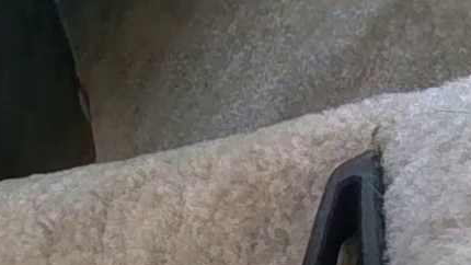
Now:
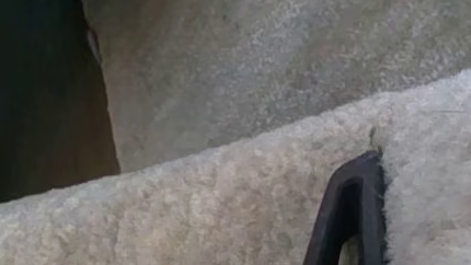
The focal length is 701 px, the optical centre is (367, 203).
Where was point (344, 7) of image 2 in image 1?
[318, 83]
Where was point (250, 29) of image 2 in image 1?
[229, 98]
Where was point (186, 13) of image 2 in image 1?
[171, 78]
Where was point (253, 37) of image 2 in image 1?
[232, 107]
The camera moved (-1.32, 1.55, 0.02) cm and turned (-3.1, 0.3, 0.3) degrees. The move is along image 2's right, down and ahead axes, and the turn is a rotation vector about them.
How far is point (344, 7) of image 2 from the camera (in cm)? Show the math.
Match in image 1: (318, 83)
Lens distortion: small
With the camera's turn undone = (318, 83) rotated by (3.1, -0.3, -0.3) degrees = (313, 44)
Shift in y = 44 - 7 = 37 px
Pixels from centre = 44 - 203 = -159 px
Depth = (focal length * move down - pixels from centre * move ahead) / shift = (701 * 1.55 - (-159) * 0.02) / 37 = (1086.55 - (-3.18)) / 37 = 1089.73 / 37 = 29.5 cm
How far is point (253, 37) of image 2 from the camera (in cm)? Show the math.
Match in image 1: (232, 107)
Lens distortion: small
With the camera's turn undone = (232, 107) rotated by (3.1, -0.3, -0.3) degrees = (226, 69)
Shift in y = 69 - 37 = 32 px
Pixels from centre = 69 - 203 = -134 px
Depth = (focal length * move down - pixels from centre * move ahead) / shift = (701 * 1.55 - (-134) * 0.02) / 32 = (1086.55 - (-2.68)) / 32 = 1089.23 / 32 = 34.0 cm
